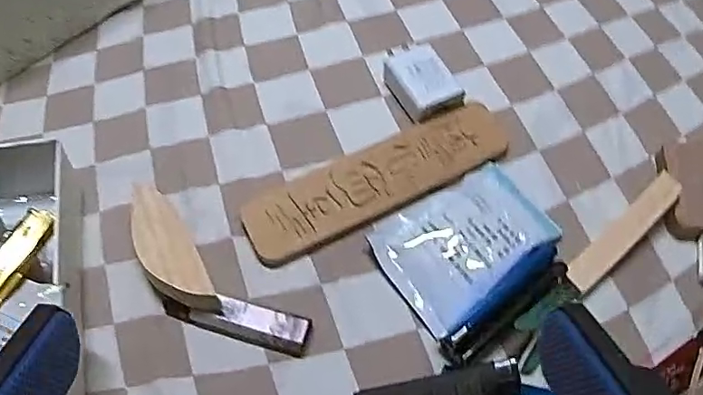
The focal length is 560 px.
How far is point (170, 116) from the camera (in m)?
0.369
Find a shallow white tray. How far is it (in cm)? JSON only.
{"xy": [66, 246], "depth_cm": 27.7}
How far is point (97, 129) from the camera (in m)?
0.366
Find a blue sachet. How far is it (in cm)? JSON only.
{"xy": [460, 260], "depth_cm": 28.6}
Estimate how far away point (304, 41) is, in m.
0.399
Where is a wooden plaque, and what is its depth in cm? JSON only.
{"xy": [374, 183], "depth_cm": 32.0}
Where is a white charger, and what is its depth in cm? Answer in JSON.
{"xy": [424, 85], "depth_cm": 34.0}
